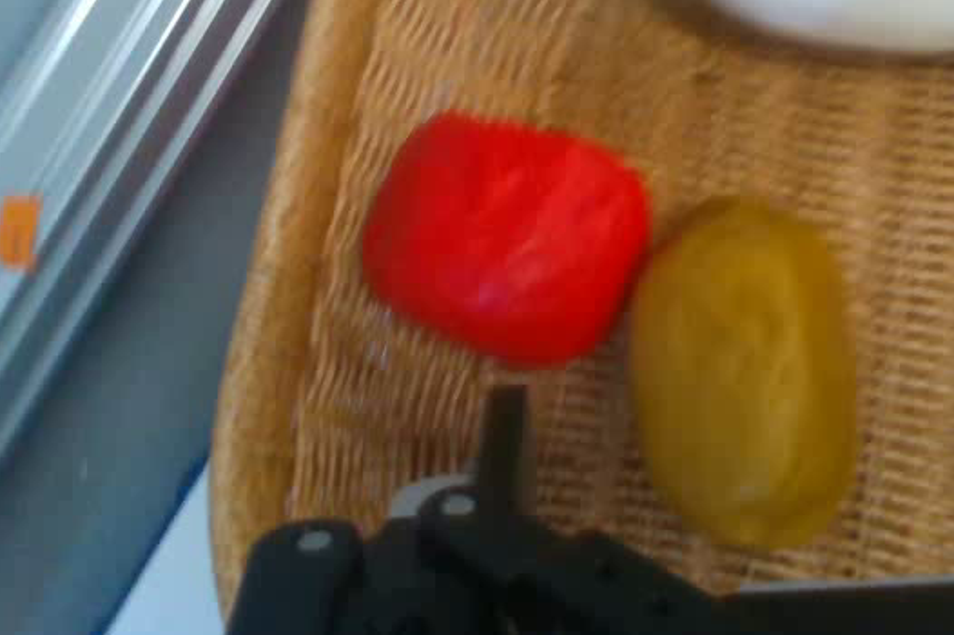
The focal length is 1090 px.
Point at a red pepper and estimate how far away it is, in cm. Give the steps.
Position in the image: (508, 236)
Edges: (381, 186), (624, 283)
Apparent size = √((624 - 381)² + (283 - 186)²) = 262 px
Physical size ≈ 7.1 cm
Distance from the camera = focal length × physical size / apparent size = 1090 × 7.1 / 262 = 29.5 cm
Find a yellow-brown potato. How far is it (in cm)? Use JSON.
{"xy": [744, 367], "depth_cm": 25.7}
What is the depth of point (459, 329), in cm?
28.6
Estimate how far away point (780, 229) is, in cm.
27.4
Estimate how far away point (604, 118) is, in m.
0.326
